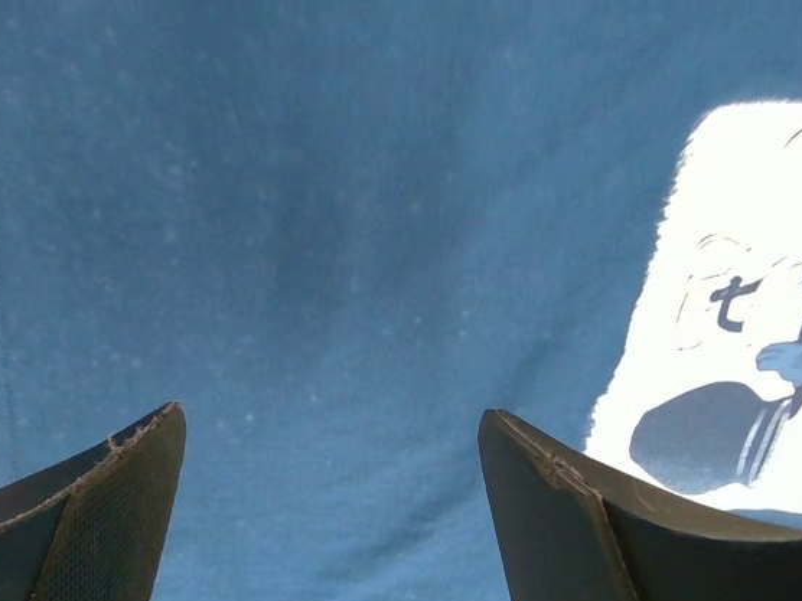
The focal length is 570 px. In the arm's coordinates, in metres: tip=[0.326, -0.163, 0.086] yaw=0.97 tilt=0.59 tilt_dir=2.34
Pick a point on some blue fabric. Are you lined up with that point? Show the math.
Blue fabric: at (342, 226)
Spot straight below the gripper: (313, 341)
Error right in the image ~ 0.011 m
Error up in the image ~ 0.043 m
Image right, in the arm's axes = (cos(yaw), sin(yaw)) = (cos(0.97), sin(0.97)) = (0.565, 0.825)
Image up, in the arm's axes = (-sin(yaw), cos(yaw)) = (-0.825, 0.565)
Move = error right * image right + error up * image up = 0.011 * (0.565, 0.825) + 0.043 * (-0.825, 0.565) = (-0.029, 0.033) m
Goal = tip + move = (0.326, -0.163) + (-0.029, 0.033) = (0.297, -0.130) m
Distance to move = sqrt((-0.029)**2 + 0.033**2) = 0.044 m
Lined up (within 0.02 m)? 0.044 >= 0.02, so no
